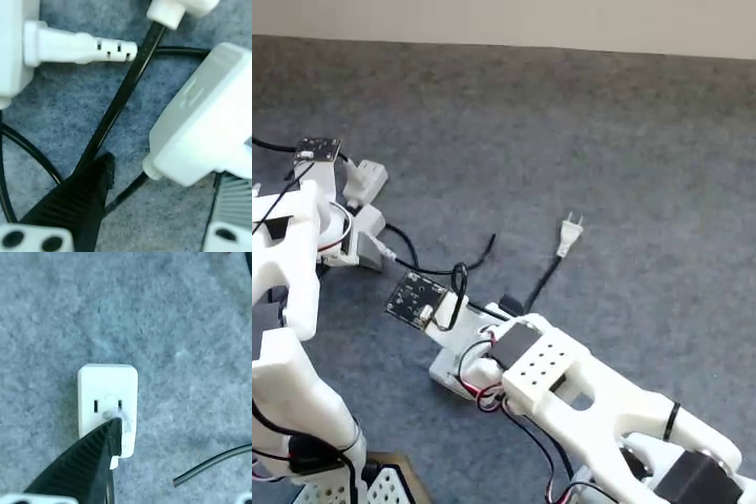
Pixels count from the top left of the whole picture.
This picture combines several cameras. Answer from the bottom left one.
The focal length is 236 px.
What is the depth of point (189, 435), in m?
0.142
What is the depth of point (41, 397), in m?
0.132
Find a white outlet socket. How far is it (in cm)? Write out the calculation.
Pixel: (107, 407)
Edge pixels: (77, 414), (136, 414)
Size in pixels = 136 - 77 = 59 px
Actual size ≈ 3.1 cm
Depth = focal length · actual size / size in pixels = 236 · 3.1 / 59 = 12.4 cm
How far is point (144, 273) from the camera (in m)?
0.128
